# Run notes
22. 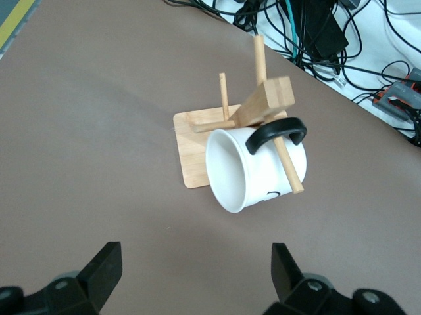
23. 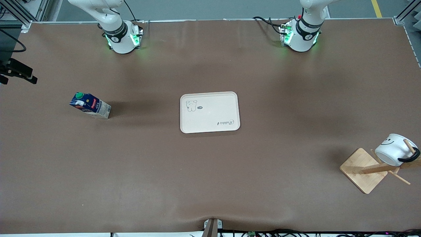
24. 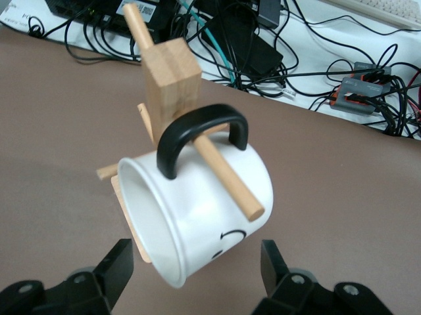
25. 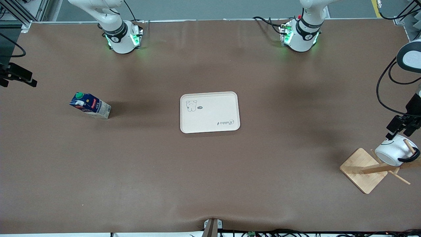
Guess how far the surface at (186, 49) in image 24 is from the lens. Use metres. Approx. 0.135m
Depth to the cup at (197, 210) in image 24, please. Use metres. Approx. 0.150m
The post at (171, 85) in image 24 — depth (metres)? Approx. 0.129m
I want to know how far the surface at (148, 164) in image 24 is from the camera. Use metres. Approx. 0.157m
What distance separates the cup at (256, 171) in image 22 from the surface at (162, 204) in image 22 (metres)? Approx. 0.323m
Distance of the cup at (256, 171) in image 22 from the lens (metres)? Approx. 0.253m
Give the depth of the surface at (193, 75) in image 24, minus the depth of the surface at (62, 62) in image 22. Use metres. -0.393m
